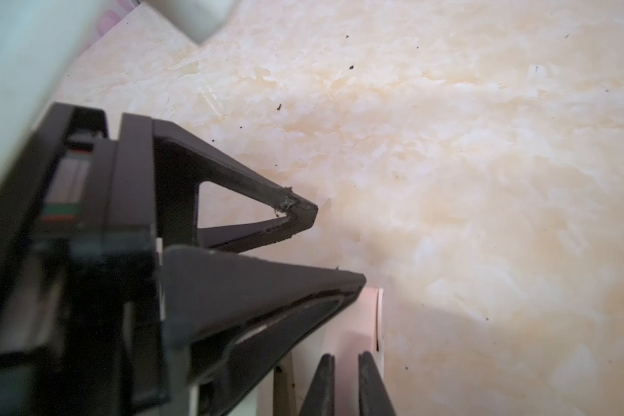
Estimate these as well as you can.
Prompt: Should the end effector go left or right so it's aligned with the stapler located at column 367, row 313? Return JSON.
Response: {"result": "right"}

Prompt: How far ahead of the fingertips, along the approach axis, is the stapler located at column 367, row 313 (inches)? No need to be exact. Return JSON.
Response: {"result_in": 1}

